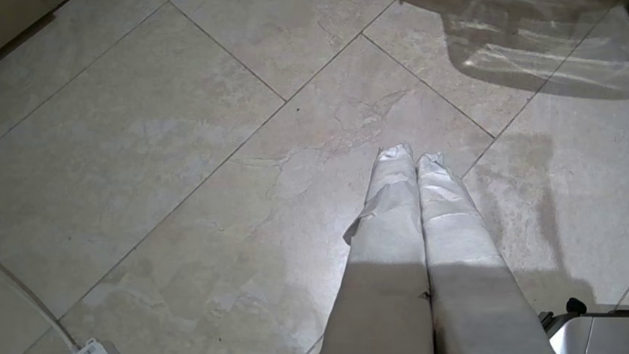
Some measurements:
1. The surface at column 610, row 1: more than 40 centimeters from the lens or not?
Yep.
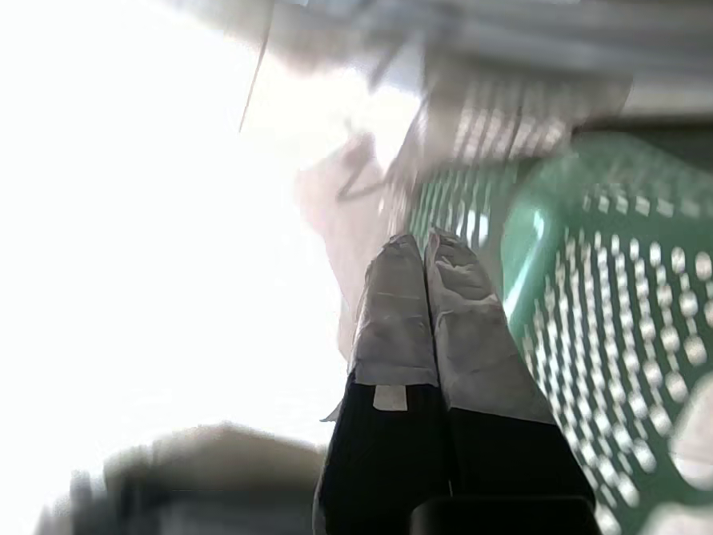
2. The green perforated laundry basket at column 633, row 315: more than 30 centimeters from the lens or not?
Yep.
